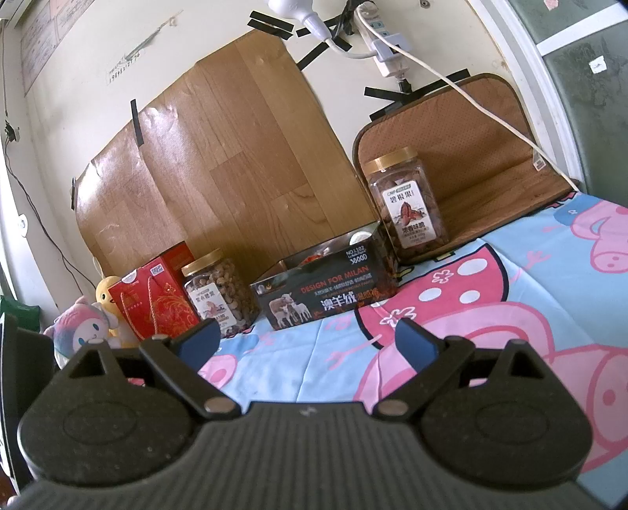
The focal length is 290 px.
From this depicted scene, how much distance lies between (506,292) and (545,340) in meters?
0.084

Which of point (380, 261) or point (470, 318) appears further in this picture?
point (380, 261)

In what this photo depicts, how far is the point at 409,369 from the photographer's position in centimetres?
22.2

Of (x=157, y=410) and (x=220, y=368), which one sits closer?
(x=157, y=410)

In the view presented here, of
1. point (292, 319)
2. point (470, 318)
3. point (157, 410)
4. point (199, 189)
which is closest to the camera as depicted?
point (157, 410)

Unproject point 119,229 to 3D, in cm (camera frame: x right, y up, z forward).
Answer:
(-49.6, 5.9, 66.4)

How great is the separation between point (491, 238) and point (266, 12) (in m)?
0.604

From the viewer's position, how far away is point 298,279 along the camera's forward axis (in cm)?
40.0

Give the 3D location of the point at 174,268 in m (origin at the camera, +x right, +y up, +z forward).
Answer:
(-0.254, -0.032, 0.526)

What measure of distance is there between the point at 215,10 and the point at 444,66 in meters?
0.510

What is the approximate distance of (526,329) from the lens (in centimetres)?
18.0

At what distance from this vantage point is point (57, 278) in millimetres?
668

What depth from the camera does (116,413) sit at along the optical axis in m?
0.044

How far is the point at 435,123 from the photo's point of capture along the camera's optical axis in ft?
1.493

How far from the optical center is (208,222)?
0.618m

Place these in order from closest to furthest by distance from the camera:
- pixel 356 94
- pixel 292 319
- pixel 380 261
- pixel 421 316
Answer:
pixel 421 316
pixel 380 261
pixel 292 319
pixel 356 94

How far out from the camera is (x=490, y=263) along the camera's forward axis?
303 mm

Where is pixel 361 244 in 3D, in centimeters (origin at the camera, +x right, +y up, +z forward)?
(6.8, 0.8, 35.7)

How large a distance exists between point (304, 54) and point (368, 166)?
0.272 meters

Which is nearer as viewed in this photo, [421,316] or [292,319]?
[421,316]

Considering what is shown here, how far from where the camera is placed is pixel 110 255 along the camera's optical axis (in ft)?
2.274

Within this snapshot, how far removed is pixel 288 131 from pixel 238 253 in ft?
0.917

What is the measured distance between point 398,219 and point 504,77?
401mm
